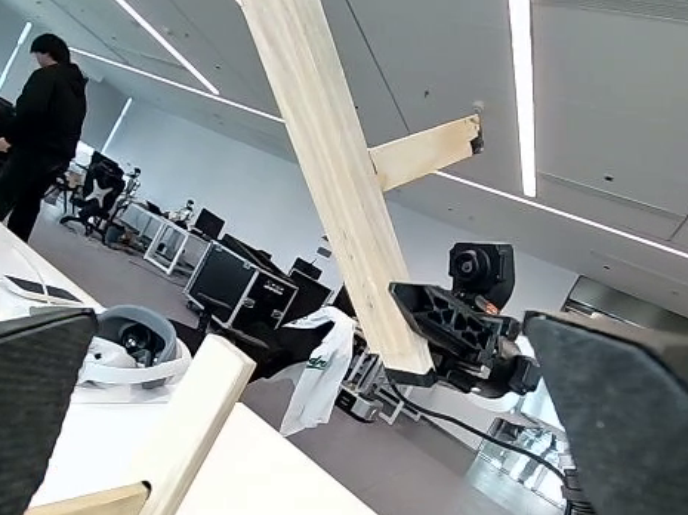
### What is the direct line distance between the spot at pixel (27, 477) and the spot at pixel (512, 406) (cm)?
33.1 cm.

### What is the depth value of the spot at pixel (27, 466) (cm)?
6.3 cm.

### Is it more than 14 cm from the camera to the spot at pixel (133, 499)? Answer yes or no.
Yes.

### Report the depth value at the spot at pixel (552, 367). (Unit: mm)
79 mm.

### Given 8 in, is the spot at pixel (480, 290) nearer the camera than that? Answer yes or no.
No.

